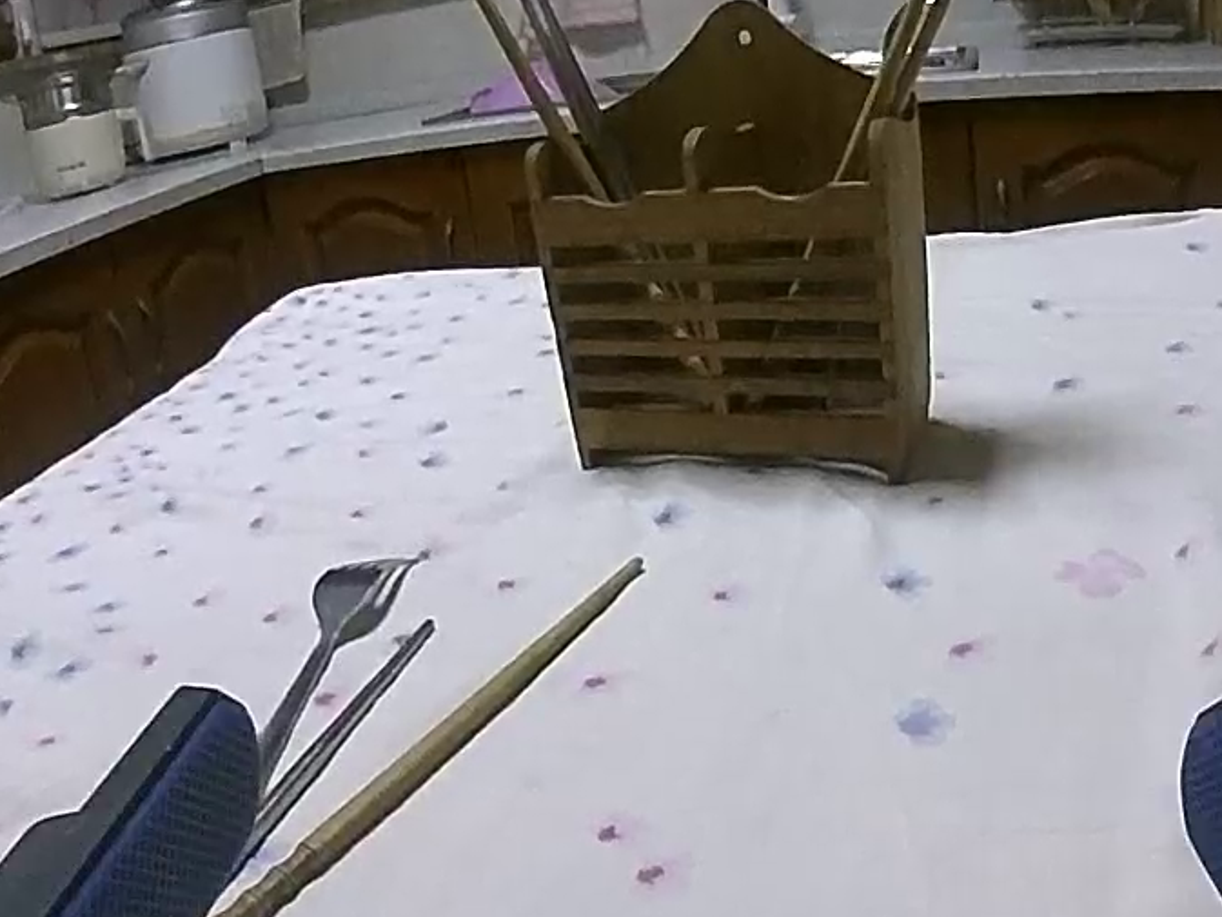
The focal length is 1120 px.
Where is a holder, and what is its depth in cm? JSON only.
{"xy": [743, 302], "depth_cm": 42.8}
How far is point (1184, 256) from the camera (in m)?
0.638
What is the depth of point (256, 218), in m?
1.631
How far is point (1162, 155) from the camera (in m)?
1.337
